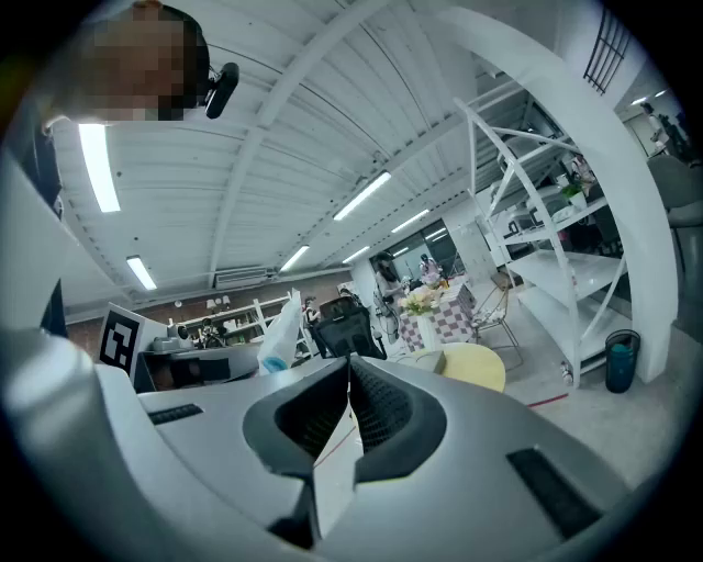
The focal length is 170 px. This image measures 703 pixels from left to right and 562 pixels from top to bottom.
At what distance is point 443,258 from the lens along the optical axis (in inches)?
194.19

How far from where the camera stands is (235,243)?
9.312 ft

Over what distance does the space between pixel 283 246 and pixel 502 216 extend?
620.0cm

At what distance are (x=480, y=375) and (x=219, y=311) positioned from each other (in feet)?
15.04

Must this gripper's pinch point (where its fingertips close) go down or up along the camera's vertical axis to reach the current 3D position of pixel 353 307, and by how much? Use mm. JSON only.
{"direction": "down", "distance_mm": 223}

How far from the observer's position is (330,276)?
17.897 feet

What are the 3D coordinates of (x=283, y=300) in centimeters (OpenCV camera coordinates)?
(-200.6, 68.3, 465.8)

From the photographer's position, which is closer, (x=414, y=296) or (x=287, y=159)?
(x=414, y=296)

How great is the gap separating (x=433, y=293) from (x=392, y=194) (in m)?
3.40

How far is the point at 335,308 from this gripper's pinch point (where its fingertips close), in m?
1.33

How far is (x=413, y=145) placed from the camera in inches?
80.87

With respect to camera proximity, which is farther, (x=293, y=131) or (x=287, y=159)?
(x=287, y=159)

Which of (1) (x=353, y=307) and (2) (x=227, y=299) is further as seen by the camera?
(2) (x=227, y=299)

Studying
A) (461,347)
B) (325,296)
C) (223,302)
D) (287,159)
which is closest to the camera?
(461,347)

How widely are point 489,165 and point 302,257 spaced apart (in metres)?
4.72

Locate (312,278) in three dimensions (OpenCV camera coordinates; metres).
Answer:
(-1.274, 0.040, 5.242)

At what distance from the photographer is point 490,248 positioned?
4100 mm

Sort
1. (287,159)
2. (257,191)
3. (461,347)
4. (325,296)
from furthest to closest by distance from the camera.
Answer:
1. (325,296)
2. (257,191)
3. (287,159)
4. (461,347)

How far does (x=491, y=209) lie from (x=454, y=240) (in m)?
3.67

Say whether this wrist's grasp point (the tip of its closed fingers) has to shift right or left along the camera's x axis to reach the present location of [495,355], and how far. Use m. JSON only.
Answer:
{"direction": "right", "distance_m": 0.540}

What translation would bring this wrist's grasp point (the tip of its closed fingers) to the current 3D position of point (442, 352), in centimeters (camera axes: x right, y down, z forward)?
(39.0, 27.1, 51.6)

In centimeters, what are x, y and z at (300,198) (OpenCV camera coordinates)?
(-84.9, -129.6, 251.2)

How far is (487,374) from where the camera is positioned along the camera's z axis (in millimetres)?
414

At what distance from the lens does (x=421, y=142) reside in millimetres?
1972

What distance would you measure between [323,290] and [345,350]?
3.79 m

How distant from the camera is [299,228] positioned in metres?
3.41

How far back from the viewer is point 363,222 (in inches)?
168.86
